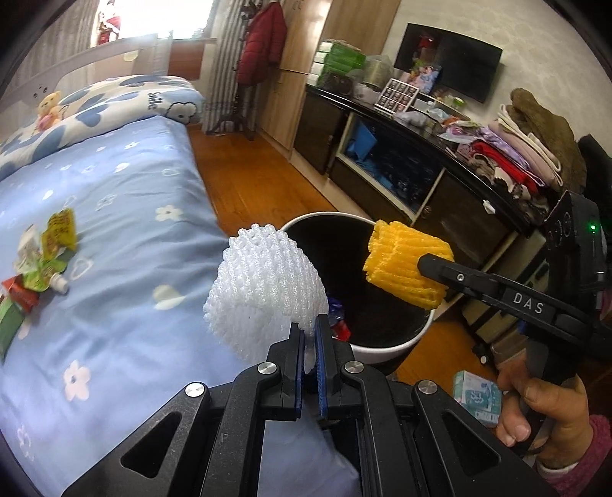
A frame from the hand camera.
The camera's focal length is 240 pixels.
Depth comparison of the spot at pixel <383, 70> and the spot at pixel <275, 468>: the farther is the spot at pixel <383, 70>.
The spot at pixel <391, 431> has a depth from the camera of 50 mm.
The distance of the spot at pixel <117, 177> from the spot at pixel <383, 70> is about 1460 mm.
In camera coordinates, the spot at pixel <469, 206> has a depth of 737 mm.
